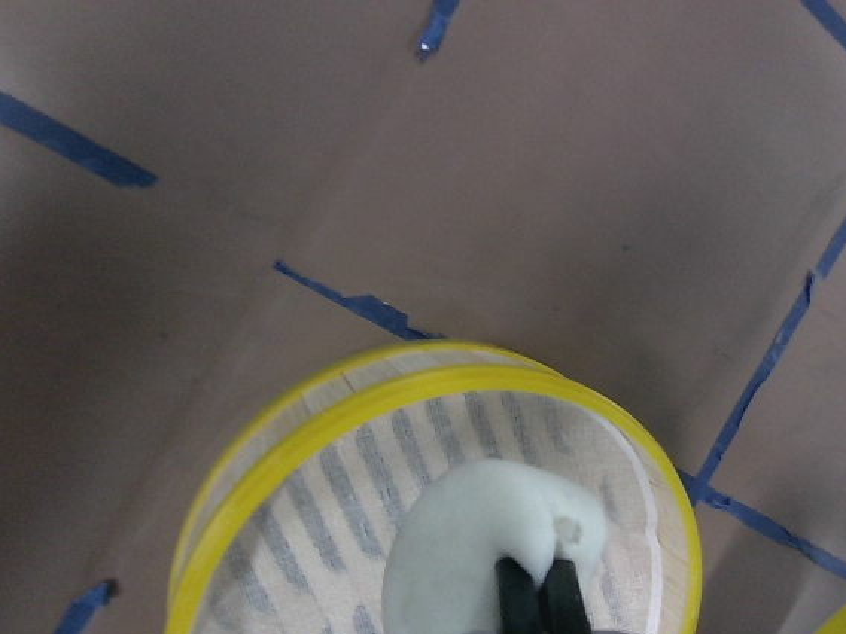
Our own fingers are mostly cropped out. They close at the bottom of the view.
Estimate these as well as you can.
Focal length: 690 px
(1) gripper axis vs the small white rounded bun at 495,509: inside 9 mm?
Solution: no
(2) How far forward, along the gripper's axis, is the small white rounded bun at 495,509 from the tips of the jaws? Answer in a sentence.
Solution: Counting only the direction the gripper points, the small white rounded bun at 495,509 is ahead of the jaw tips by 16 mm.
